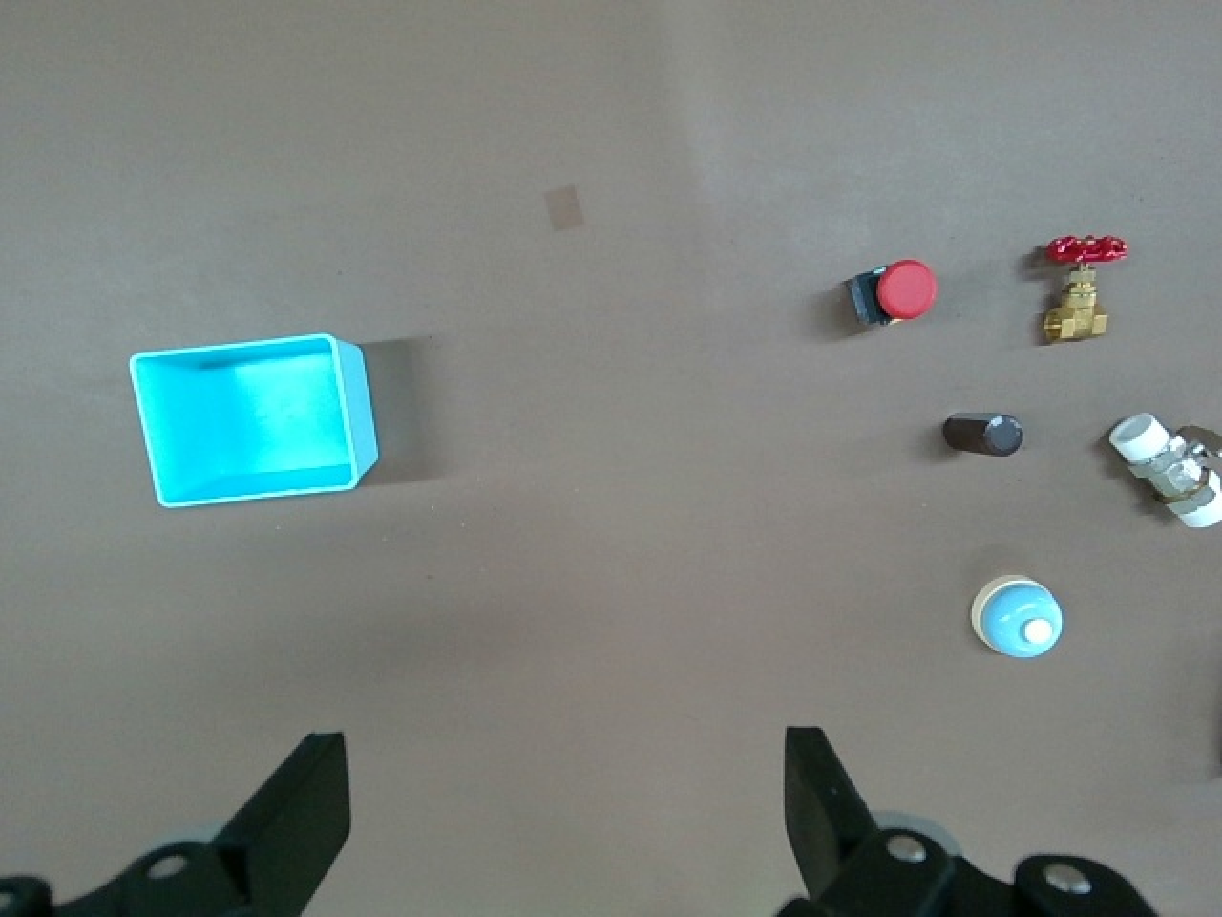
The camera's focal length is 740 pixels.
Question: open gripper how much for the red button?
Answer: Around 40 millimeters.

